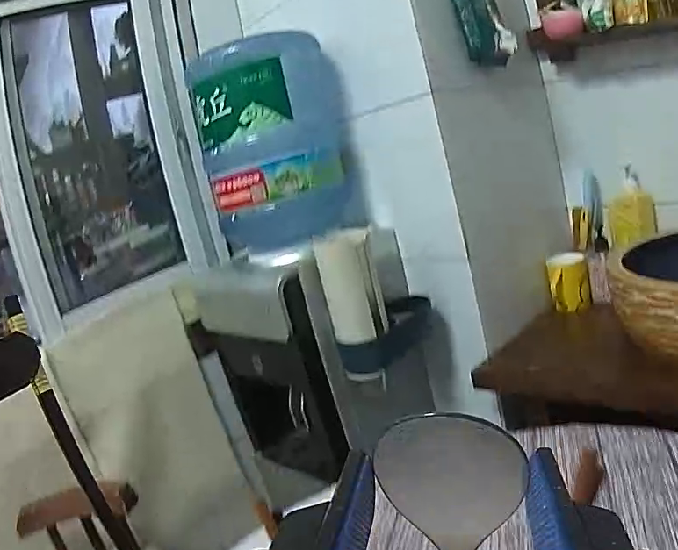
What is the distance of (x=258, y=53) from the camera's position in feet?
2.820

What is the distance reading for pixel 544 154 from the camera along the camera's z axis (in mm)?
1086

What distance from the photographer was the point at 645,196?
0.966 meters

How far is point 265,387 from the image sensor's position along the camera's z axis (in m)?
1.097

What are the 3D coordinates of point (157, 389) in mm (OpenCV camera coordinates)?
(-380, 224, 1054)

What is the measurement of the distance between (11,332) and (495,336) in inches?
35.26

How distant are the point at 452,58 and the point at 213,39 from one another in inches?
22.60

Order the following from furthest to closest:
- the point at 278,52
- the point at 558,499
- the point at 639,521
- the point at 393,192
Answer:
the point at 393,192
the point at 278,52
the point at 639,521
the point at 558,499

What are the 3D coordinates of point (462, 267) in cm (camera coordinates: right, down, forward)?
(21.5, -1.3, 93.2)

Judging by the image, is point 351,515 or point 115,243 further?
point 115,243

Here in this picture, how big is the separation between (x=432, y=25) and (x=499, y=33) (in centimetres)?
12.5

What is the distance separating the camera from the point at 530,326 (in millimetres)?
1012

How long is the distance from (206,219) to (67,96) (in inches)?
16.75

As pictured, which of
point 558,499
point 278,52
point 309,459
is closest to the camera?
point 558,499

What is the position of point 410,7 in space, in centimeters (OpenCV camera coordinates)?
(10.1, -45.5, 83.1)

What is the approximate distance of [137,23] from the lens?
104.1 centimetres

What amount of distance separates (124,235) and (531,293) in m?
0.859

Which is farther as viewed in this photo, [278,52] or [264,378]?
[264,378]

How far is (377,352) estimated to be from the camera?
34.11 inches

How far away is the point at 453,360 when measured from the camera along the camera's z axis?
1.022m

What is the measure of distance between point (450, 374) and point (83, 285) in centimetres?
76.6

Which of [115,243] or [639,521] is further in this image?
[115,243]

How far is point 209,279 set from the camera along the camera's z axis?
1044 mm
